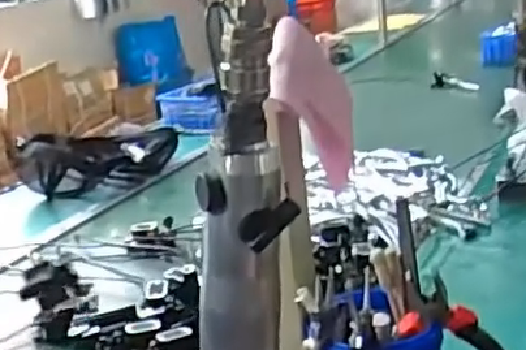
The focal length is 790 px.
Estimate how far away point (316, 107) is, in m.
0.535
